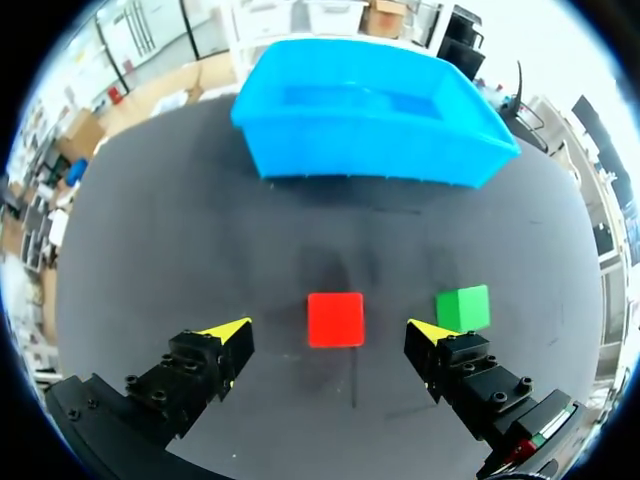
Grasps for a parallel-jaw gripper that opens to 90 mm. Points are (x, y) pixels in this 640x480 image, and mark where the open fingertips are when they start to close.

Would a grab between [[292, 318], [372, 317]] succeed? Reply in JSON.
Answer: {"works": true}

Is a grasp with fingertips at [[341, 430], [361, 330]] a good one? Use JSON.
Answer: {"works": false, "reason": "finger_hits_object"}

